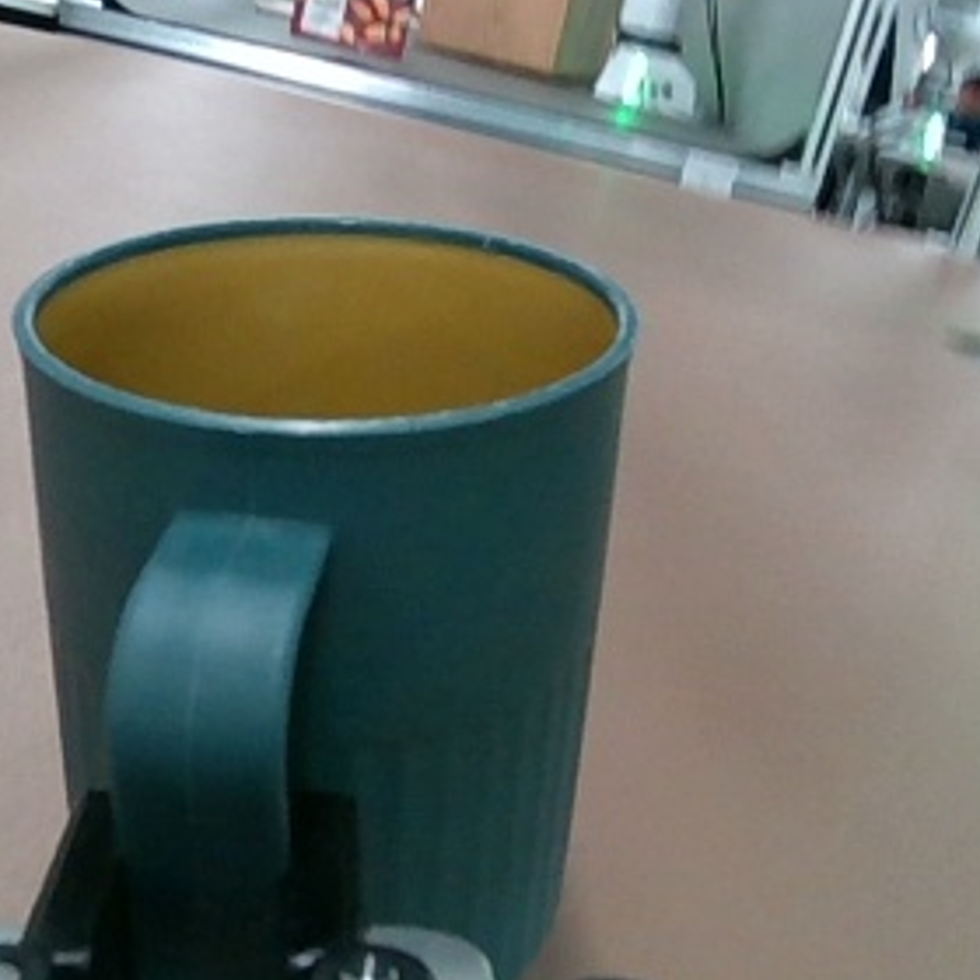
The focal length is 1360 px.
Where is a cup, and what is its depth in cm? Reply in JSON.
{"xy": [327, 439], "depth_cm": 14.0}
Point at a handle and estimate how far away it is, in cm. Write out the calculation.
Position in the image: (225, 589)
Endpoints: (120, 827), (287, 840)
Span in pixels = √((287 − 120)² + (840 − 827)²) = 168 px
Real span ≈ 1.6 cm
Depth = focal length × real span ÷ span in pixels = 1360 × 1.6 ÷ 168 = 13.0 cm
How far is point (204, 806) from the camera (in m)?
0.128
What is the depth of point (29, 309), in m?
0.173
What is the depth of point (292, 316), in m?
0.214
